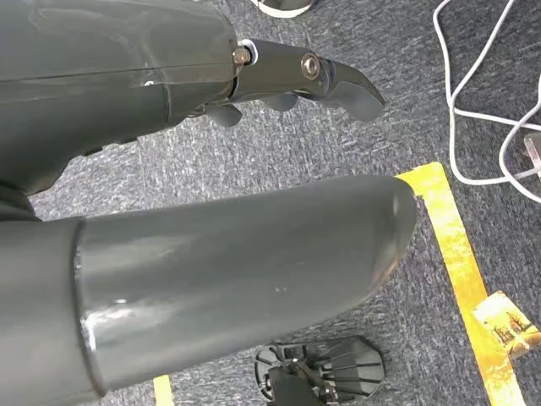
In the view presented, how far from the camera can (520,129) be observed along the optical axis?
56.3 centimetres

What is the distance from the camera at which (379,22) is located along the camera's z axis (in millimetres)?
693

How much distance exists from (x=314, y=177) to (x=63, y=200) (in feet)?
2.543

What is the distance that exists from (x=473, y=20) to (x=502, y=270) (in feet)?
1.376

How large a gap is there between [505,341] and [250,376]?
0.466 m

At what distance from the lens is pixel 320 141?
0.722 metres

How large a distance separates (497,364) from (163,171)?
77.7 centimetres

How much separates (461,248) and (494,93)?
0.848 feet

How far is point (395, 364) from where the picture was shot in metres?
0.611

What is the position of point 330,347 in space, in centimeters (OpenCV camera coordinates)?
(10.7, 25.8, 64.9)

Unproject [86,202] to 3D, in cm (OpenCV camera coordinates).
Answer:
(-51.1, -0.1, 102.5)

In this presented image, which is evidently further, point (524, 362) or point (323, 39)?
point (323, 39)

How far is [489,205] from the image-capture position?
0.573 m

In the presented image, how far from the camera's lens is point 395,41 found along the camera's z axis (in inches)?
26.58

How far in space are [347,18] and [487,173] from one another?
402 mm

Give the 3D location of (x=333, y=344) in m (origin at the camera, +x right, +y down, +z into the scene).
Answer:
(0.113, 0.253, 0.648)

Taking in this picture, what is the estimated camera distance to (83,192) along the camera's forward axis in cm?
103.7

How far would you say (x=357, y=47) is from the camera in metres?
0.707

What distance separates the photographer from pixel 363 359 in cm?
61.9
